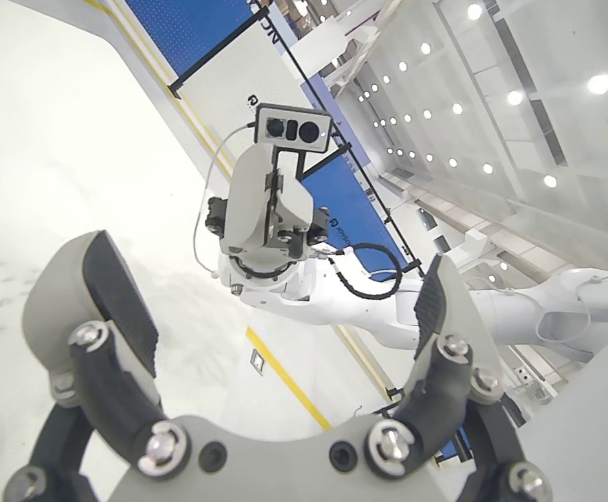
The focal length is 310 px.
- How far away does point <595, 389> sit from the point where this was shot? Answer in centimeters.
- 32.6cm
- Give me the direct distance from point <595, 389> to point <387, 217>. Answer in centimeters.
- 290.8cm
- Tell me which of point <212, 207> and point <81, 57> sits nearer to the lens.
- point <212, 207>
